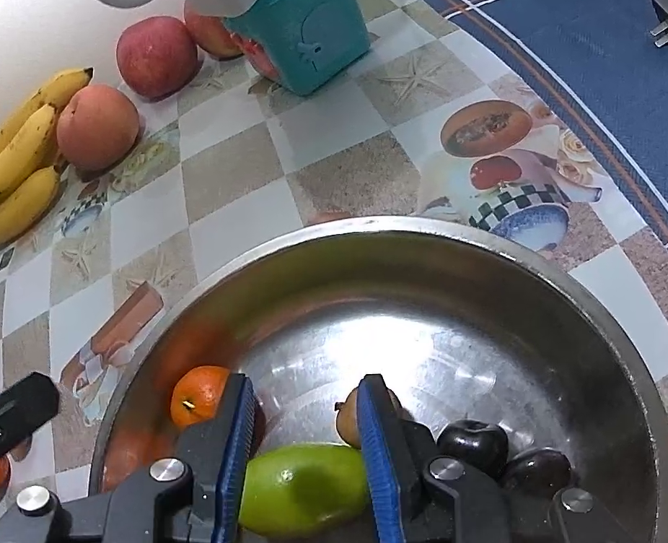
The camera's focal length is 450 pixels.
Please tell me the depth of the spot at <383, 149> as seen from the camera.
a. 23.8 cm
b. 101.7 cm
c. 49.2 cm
a
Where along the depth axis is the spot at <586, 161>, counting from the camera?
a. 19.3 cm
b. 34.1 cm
a
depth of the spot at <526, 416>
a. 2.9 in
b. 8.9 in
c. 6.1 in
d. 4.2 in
c
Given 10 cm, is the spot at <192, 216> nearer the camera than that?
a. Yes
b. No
b
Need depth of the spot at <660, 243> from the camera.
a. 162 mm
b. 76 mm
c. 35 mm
a
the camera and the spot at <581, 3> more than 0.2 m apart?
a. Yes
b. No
a
